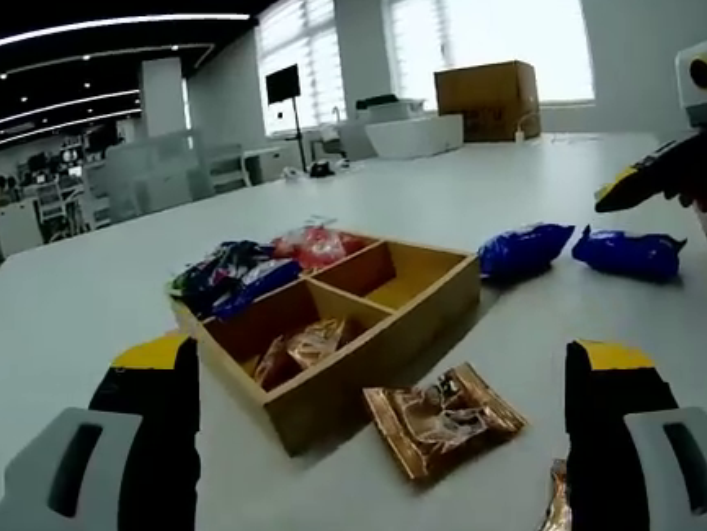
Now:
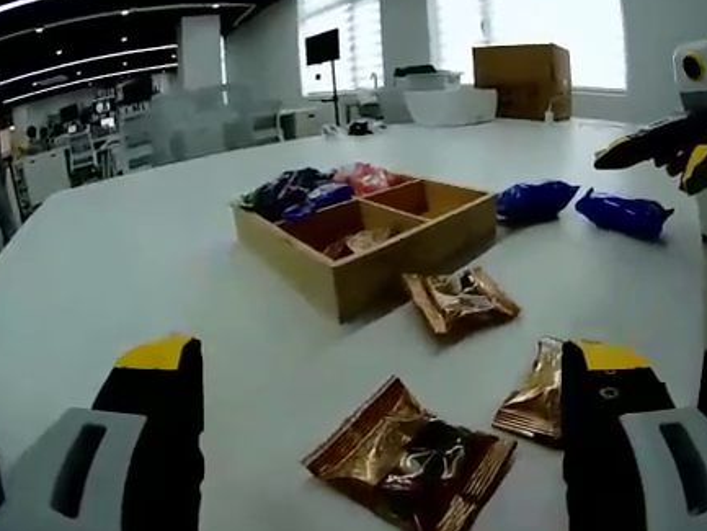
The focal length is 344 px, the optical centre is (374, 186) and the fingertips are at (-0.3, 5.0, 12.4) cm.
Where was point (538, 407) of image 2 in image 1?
out of view
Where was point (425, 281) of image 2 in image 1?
[393, 399]
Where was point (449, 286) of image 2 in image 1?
[426, 400]
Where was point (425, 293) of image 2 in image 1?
[394, 417]
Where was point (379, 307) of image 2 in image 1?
[338, 431]
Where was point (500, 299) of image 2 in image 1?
[495, 408]
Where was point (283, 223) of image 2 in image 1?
[212, 320]
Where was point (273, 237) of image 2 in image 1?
[203, 340]
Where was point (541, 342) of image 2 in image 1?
[554, 472]
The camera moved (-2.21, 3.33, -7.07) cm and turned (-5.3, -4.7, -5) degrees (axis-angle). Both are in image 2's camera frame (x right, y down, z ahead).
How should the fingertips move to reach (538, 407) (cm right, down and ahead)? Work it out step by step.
Same point in image 1: out of view, so can't triangulate
Depth ≈ 12.9 cm
Right of the camera ≈ 8.1 cm
Down from the camera ≈ 10.9 cm
From the fingertips = (right, down, depth) − fingertips = (8.1, 10.9, 12.9) − (-0.3, 5.0, 12.4) = (8.4, 5.9, 0.5) cm
Would closing now pinch that exact spot? no
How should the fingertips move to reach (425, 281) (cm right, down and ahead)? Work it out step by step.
Same point in image 1: (393, 399)
Lens distortion: too large to triangulate
Depth ≈ 24.4 cm
Right of the camera ≈ 3.7 cm
Down from the camera ≈ 7.0 cm
From the fingertips = (right, down, depth) − fingertips = (3.7, 7.0, 24.4) − (-0.3, 5.0, 12.4) = (4.0, 2.0, 12.0) cm
Would closing now pinch that exact spot? no
